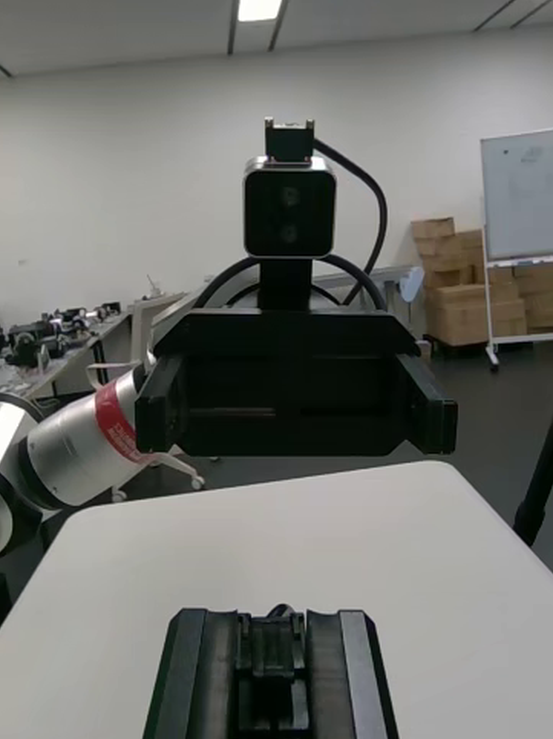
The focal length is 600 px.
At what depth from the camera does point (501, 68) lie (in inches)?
201.96

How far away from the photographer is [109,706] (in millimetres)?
649

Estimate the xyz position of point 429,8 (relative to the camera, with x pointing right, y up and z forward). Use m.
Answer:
(1.212, 2.858, 4.573)

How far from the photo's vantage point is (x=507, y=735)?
552mm

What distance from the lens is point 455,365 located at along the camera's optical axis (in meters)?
4.94

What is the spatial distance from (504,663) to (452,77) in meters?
5.49

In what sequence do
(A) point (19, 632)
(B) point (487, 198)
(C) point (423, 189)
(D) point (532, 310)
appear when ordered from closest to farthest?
(A) point (19, 632) → (B) point (487, 198) → (D) point (532, 310) → (C) point (423, 189)

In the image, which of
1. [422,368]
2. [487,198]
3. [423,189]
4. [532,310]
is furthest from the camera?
[423,189]

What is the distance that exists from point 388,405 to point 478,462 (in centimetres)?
299.1

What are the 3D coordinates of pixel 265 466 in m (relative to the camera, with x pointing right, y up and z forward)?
(-0.058, -0.521, 3.290)

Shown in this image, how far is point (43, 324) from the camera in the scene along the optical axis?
367.0 cm

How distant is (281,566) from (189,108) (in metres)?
4.96

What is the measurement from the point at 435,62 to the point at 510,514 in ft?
13.85

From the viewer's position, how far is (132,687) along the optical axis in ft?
2.21

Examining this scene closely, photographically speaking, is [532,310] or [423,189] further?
[423,189]

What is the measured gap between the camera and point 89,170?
16.696 ft

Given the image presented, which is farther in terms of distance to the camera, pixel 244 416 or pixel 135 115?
pixel 135 115

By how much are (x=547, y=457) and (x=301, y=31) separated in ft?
15.22

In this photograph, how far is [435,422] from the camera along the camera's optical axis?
214 millimetres

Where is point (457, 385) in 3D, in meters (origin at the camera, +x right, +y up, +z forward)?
(1.329, -0.114, 4.438)

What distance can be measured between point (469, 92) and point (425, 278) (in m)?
1.69

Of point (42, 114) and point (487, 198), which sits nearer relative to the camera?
point (487, 198)

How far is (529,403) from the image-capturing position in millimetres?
3825
